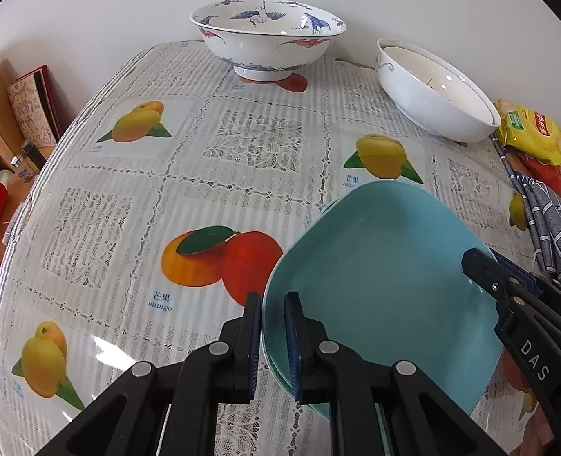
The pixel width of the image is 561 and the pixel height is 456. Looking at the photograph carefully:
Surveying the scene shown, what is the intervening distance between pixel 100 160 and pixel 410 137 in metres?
0.327

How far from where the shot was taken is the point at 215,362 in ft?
0.224

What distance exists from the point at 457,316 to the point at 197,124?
26.9 centimetres

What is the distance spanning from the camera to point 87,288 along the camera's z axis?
0.138 meters

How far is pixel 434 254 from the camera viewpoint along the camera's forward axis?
15.1 centimetres

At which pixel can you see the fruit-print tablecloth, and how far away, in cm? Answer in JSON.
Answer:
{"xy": [132, 204], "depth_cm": 17.2}

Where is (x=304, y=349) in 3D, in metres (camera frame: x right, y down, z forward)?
(0.008, 0.040, 0.077)

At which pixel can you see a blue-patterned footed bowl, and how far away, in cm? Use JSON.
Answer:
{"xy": [267, 39], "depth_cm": 18.1}

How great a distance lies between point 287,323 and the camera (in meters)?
0.099

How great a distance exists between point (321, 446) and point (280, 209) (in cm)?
17.0

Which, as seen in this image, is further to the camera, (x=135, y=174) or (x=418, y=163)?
(x=418, y=163)

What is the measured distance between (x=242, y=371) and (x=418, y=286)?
13.1cm

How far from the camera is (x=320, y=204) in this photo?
0.191 m

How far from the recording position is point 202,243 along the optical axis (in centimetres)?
16.6

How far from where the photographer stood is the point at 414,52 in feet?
0.913

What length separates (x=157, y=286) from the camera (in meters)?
0.148

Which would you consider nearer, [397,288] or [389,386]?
[389,386]

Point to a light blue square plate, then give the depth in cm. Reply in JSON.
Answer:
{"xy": [385, 286], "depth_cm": 14.8}

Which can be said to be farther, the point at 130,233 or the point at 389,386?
the point at 130,233

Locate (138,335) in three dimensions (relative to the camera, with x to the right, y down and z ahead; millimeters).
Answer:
(-91, 68, 132)
